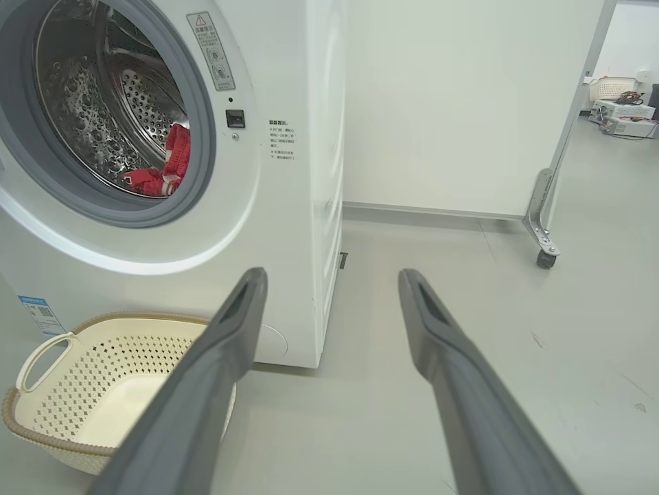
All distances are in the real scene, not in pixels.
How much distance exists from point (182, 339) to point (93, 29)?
0.56 metres

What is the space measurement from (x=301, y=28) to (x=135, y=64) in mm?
519

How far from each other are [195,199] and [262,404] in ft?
1.13

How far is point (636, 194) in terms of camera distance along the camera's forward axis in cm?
131.0

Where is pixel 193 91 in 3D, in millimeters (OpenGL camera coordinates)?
(-149, 170, -363)

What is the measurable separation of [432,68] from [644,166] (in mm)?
1468

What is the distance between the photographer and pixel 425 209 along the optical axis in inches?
40.38

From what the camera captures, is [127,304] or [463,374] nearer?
[463,374]

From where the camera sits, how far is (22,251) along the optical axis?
1.658ft

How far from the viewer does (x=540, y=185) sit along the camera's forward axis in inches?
36.34

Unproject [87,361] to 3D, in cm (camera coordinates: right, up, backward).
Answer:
(-38.4, -18.1, -51.9)

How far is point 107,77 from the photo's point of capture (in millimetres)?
633

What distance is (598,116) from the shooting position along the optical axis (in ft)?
7.36

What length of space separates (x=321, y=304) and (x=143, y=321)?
28.9cm

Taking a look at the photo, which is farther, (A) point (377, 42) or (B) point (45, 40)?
(A) point (377, 42)

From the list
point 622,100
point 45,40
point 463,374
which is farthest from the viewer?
point 622,100

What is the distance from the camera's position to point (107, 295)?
0.54m

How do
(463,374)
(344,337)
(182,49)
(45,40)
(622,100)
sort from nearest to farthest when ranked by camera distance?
(463,374)
(182,49)
(45,40)
(344,337)
(622,100)

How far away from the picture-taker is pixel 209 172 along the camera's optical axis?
1.374ft

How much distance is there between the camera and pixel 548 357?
2.165ft

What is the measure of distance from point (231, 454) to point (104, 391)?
250mm

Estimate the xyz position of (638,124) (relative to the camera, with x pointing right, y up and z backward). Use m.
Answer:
(1.865, 0.741, -2.031)

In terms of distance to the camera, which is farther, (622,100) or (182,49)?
(622,100)
